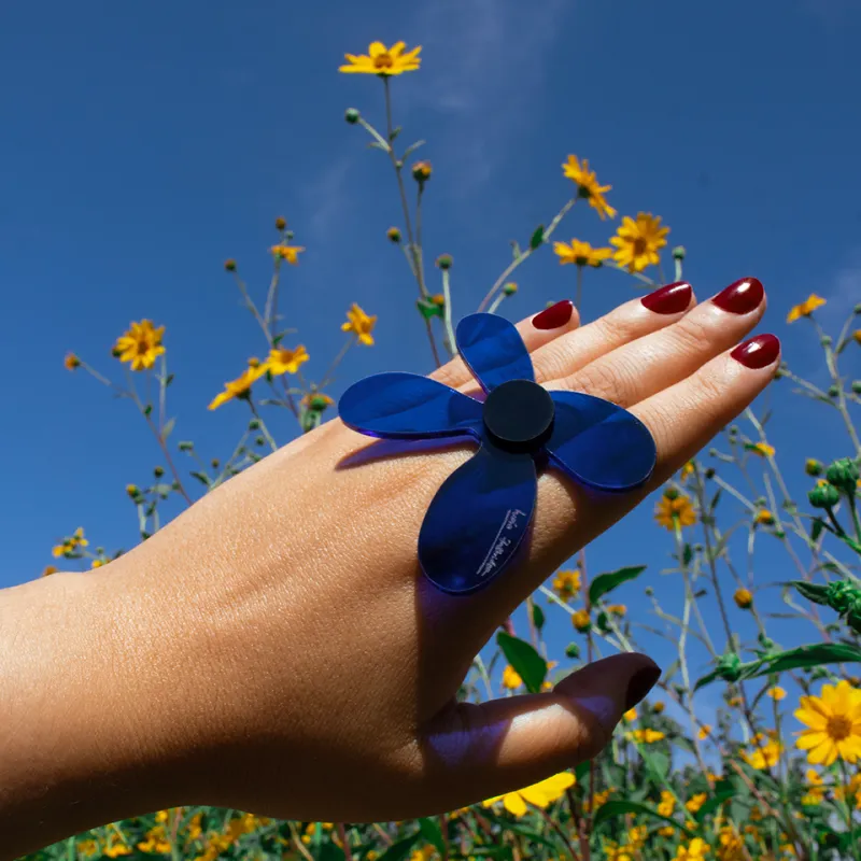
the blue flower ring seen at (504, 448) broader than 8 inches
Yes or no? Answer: no
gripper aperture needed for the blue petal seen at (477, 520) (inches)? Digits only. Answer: 0.9
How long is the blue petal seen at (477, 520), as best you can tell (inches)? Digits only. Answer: 1.5
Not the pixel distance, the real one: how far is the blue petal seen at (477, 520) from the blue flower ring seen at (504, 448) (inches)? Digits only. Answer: 1.0
